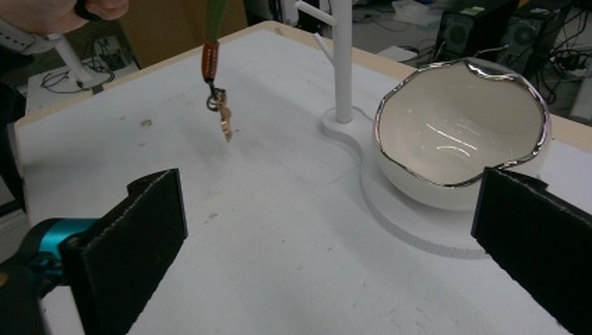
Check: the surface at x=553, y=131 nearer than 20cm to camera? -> No
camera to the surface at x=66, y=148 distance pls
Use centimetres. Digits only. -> 44.1
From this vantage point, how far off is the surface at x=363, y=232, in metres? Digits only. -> 0.282
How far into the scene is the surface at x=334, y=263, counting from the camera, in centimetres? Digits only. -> 26.3
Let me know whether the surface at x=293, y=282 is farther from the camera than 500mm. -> No
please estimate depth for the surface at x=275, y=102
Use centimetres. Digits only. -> 46.2
